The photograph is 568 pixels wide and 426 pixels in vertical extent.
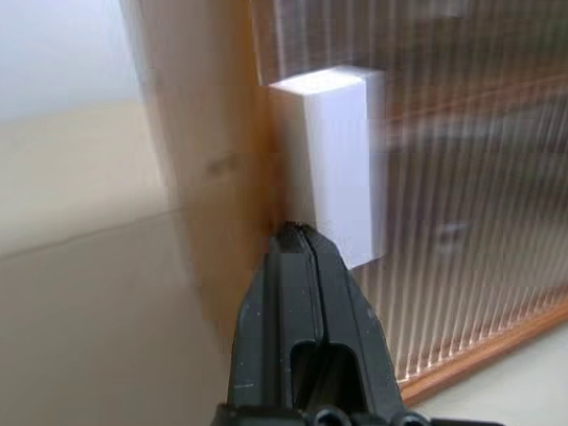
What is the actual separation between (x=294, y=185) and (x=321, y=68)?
0.03 meters

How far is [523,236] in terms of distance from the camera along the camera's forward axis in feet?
0.54

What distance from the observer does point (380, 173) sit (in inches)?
4.54

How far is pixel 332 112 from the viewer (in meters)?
0.09

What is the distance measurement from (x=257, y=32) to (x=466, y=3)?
55 millimetres

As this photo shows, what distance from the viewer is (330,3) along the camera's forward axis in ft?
0.29

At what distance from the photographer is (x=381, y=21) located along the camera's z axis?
0.10 metres

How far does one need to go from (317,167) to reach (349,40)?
0.100ft

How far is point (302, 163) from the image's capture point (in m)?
0.10

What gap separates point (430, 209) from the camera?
13.1cm

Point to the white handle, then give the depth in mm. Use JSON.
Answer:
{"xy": [337, 161], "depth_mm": 98}

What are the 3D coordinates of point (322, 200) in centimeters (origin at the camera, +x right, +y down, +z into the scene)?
(0.9, -0.3, 10.1)

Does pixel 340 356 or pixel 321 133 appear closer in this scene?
pixel 340 356

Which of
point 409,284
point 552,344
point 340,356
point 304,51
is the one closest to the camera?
point 340,356

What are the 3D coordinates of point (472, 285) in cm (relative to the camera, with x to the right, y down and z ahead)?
(7.3, 2.8, 16.3)

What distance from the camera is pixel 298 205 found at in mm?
105

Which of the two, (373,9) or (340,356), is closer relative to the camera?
(340,356)
